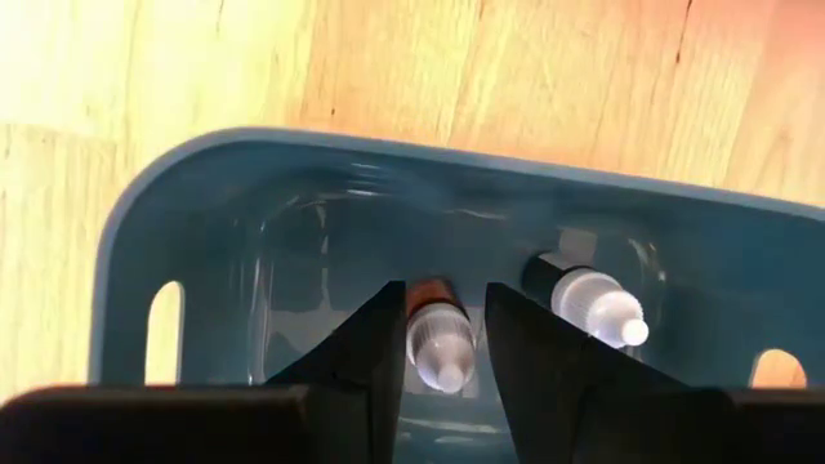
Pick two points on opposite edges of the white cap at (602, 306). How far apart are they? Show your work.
Physical size ≈ 2.4 cm
Edge pixels: (558, 281), (647, 332)
Size in the image = √((647 - 558)² + (332 - 281)²) = 103 px
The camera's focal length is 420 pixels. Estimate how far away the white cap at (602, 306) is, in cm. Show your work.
Distance = focal length · physical size / size in the image = 420 · 2.4 / 103 = 9.8 cm
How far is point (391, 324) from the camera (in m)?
0.079
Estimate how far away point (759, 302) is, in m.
0.105
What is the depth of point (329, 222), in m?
0.131
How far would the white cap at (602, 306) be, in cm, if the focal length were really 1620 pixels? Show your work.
Distance = focal length · physical size / size in the image = 1620 · 2.4 / 103 = 37.7 cm
